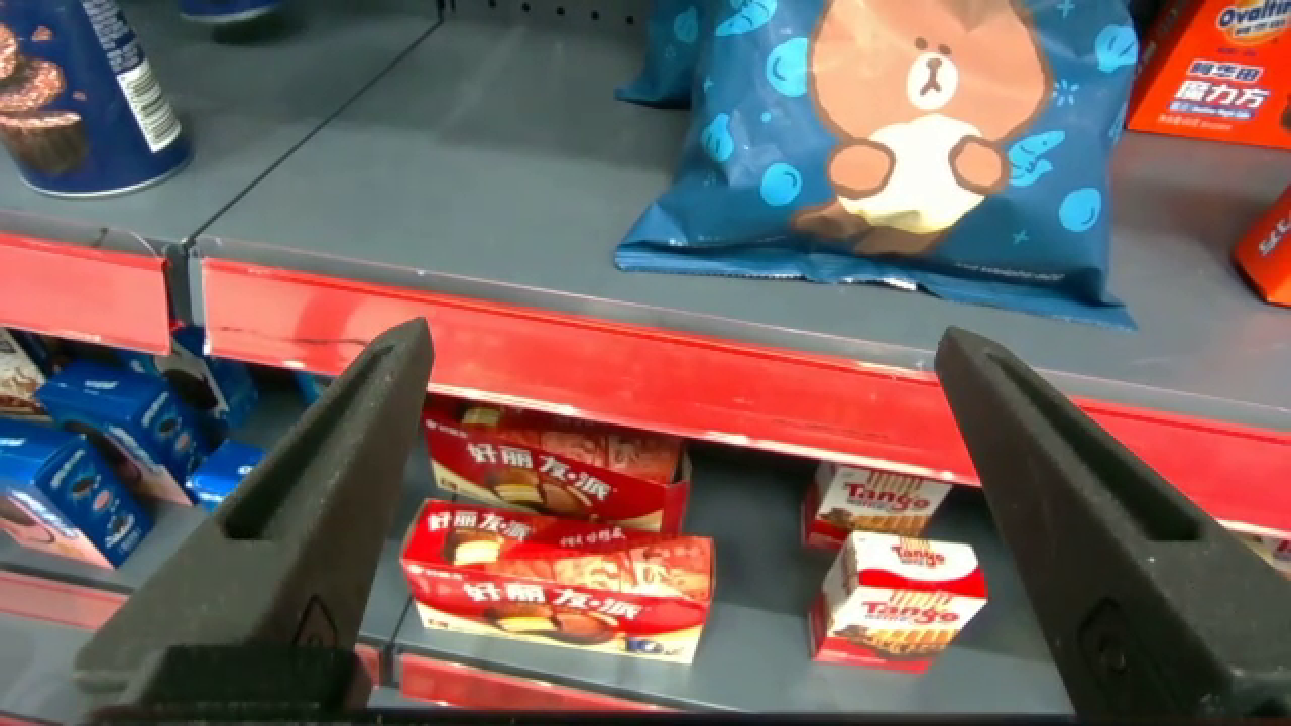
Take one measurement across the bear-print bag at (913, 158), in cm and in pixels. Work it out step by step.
Real span: about 16.6 cm
Edge pixels: (685, 153), (1108, 163)
Span in pixels = sqrt((1108 - 685)^2 + (163 - 153)^2) = 423 px
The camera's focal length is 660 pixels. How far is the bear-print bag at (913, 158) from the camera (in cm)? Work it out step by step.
Depth = focal length * real span / span in pixels = 660 * 16.6 / 423 = 25.9 cm
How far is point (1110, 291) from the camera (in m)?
0.295
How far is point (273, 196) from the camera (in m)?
0.298
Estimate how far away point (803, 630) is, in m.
0.603
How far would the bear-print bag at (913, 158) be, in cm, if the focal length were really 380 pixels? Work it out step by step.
Depth = focal length * real span / span in pixels = 380 * 16.6 / 423 = 14.9 cm
